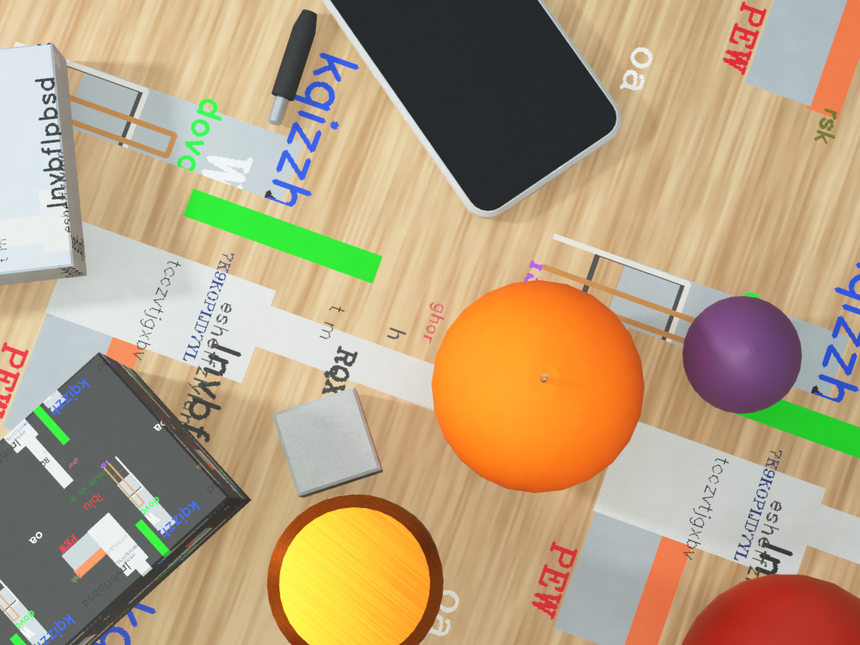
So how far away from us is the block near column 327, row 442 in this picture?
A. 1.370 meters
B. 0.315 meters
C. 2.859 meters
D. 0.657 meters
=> D
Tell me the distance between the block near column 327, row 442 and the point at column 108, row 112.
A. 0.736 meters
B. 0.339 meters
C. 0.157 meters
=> C
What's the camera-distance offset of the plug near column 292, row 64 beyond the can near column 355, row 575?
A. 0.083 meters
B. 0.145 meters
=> B
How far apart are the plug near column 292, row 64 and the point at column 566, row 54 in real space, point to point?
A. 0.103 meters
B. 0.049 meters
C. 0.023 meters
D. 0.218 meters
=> A
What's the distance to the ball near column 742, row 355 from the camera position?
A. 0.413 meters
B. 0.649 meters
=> B
